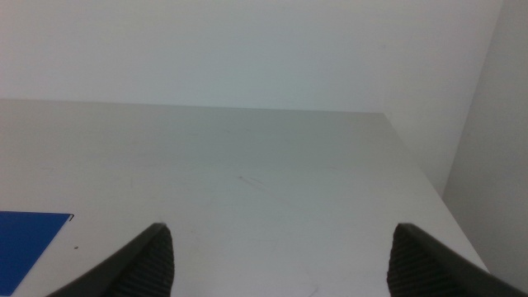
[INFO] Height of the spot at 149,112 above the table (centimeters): 0
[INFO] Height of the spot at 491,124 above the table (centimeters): 2
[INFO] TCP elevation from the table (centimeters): 17
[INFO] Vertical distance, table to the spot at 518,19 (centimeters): 18
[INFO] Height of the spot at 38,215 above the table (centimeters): 0
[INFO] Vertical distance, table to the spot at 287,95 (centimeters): 3
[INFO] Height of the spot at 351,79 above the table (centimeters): 6
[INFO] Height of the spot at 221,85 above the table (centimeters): 4
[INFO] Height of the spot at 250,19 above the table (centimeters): 15
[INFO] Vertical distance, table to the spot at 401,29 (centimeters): 14
